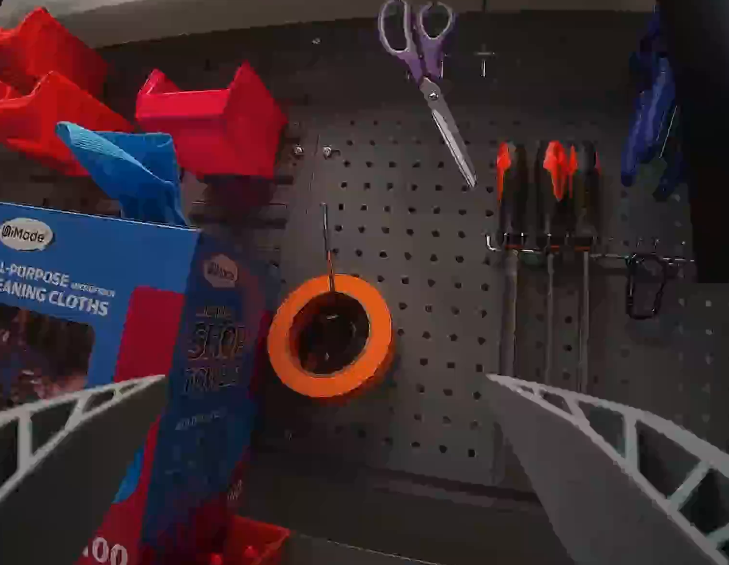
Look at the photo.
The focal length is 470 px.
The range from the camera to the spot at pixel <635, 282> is 42.0 cm.
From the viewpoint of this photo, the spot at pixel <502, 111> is 48.5 cm away.
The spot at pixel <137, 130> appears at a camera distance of 57.7 cm.
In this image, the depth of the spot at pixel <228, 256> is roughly 33.4 cm.
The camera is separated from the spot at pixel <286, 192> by 51.7 cm.
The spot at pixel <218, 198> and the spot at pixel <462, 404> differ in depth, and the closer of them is the spot at pixel <462, 404>.
